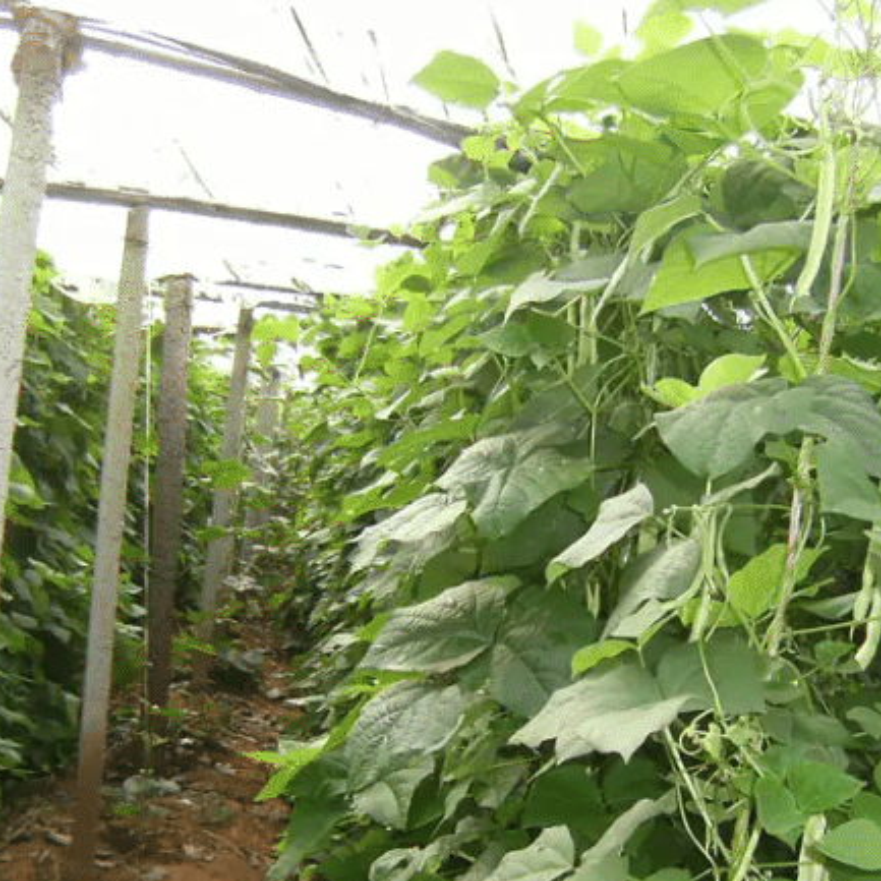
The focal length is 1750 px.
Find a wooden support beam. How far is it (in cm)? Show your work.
Position in the image: (108, 562)
Edge pixels: (78, 879), (139, 208)
Size in pixels = √((139 − 78)² + (879 − 208)²) = 674 px
Actual size ≈ 188.0 cm
Depth = focal length × actual size / size in pixels = 1750 × 188.0 / 674 = 488.1 cm
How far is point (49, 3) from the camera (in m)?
3.38
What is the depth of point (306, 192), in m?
5.69
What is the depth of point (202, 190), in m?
5.40
